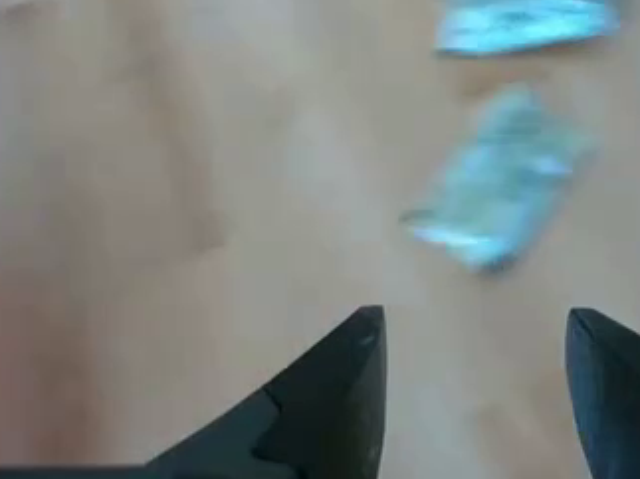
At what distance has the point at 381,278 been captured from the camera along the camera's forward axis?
7.44 inches

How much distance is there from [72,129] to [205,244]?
0.077m

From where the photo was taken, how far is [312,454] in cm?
6.2

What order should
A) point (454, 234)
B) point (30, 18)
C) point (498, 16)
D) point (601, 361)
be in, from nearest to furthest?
point (601, 361) → point (454, 234) → point (498, 16) → point (30, 18)

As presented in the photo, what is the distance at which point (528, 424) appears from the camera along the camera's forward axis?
0.523 ft

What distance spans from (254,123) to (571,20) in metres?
0.114

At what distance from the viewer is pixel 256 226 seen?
208mm

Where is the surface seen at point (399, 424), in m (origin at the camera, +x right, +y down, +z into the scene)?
(0.021, 0.049, 0.168)

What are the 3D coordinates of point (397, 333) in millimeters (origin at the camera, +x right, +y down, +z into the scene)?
(22, 26, 180)

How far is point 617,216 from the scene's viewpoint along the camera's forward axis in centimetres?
17.9

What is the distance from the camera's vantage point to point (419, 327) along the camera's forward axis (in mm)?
179

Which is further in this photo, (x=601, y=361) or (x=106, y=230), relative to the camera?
(x=106, y=230)

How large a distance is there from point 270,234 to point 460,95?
0.079m

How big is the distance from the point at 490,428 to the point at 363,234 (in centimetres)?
6.9

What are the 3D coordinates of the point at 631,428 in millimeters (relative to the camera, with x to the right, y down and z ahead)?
(39, 24, 75)

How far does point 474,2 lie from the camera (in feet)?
0.732

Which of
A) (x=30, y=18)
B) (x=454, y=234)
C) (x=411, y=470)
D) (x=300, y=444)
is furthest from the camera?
(x=30, y=18)

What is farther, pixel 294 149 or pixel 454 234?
pixel 294 149

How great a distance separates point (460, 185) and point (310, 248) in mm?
50

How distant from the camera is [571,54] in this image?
0.209 meters

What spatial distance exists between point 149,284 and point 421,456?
99mm

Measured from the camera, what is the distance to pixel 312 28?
243 millimetres

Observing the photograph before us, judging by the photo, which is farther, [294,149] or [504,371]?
[294,149]
